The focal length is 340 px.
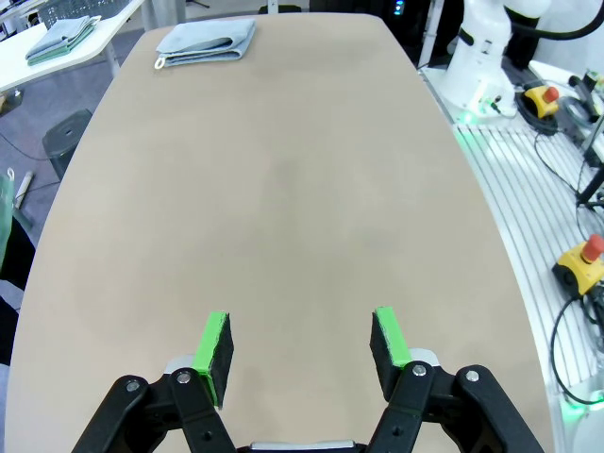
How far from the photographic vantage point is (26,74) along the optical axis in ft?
2.201

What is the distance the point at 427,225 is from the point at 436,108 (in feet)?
0.807

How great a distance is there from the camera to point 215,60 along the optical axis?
1.924 ft

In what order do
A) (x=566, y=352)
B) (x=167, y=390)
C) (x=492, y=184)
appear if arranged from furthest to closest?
(x=492, y=184)
(x=566, y=352)
(x=167, y=390)

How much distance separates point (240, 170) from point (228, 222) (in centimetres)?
8.0

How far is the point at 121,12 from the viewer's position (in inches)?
33.28

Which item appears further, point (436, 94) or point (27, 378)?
point (436, 94)

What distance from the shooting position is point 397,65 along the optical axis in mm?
584

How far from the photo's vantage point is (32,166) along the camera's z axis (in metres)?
1.692

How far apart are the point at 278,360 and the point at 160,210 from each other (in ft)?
0.741

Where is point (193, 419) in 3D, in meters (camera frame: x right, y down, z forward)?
(-0.029, 0.051, 0.082)

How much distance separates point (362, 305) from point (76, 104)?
2.627 metres

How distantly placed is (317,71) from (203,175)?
29.5cm

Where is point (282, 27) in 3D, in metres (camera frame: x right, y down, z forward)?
(-0.041, -0.458, 0.672)

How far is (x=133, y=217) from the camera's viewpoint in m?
0.385

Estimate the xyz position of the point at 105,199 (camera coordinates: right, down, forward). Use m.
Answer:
(-0.258, -0.044, 0.401)

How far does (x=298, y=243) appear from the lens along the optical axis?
369 millimetres

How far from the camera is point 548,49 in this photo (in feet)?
6.229

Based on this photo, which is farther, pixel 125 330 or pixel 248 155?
pixel 248 155

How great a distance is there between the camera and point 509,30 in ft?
1.821

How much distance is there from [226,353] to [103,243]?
1.031ft

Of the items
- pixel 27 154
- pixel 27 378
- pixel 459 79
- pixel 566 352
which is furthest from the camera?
pixel 27 154

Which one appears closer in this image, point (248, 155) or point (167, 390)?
point (167, 390)
